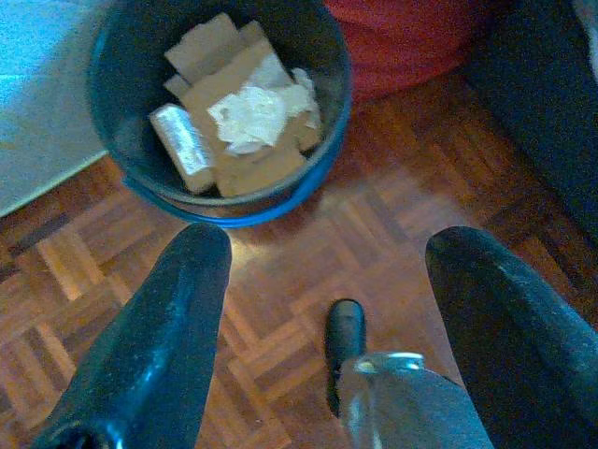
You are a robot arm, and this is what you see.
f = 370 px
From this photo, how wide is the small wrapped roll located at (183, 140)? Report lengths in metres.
Maybe 0.052 m.
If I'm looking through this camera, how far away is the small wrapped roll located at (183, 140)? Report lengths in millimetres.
516 mm from the camera.
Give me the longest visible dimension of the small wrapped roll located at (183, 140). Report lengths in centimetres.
I'd guess 12.9 cm.
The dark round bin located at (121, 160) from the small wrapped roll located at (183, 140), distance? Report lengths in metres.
Looks like 0.118 m.
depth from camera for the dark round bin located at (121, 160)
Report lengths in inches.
16.3 in.
